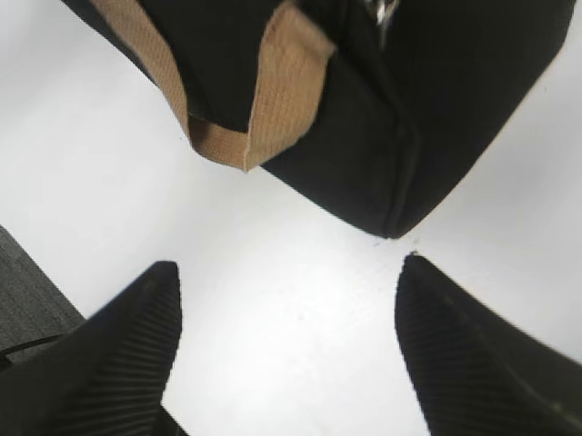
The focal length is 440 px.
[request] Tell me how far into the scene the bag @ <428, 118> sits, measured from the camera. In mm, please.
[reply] 277
